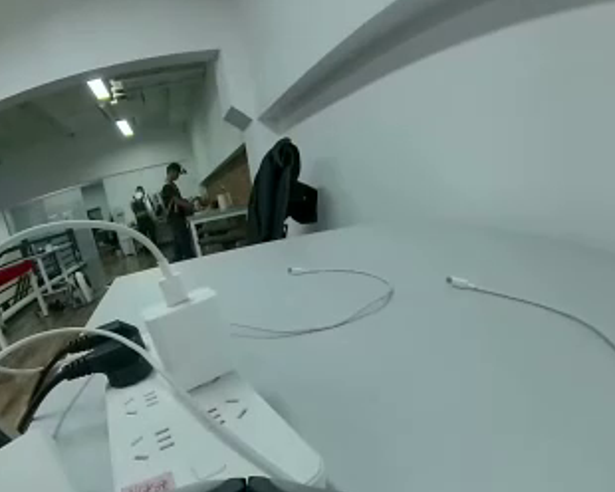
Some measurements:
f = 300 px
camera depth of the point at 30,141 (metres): 4.01
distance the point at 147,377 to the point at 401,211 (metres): 1.34
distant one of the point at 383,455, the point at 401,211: point at 401,211
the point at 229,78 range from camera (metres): 2.40
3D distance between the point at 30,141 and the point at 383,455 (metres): 6.51
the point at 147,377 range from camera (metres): 0.18
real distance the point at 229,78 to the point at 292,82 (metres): 0.94
